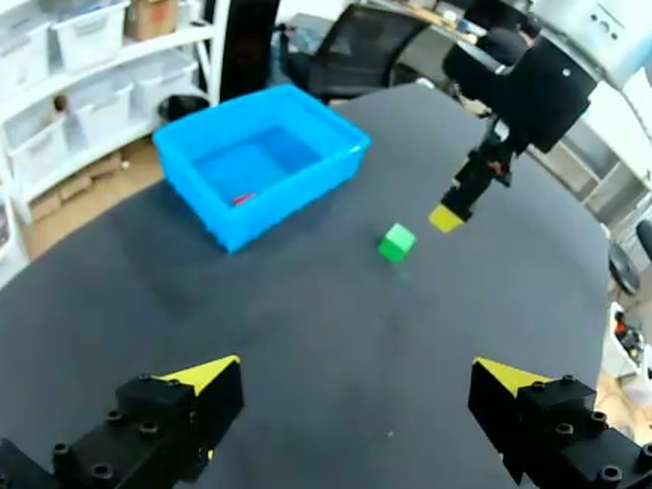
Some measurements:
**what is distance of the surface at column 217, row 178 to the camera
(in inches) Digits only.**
15.2

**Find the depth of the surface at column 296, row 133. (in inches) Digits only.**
18.7

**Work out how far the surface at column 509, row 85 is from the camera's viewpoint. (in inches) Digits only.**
7.0

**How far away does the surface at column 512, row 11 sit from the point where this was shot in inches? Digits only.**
72.3

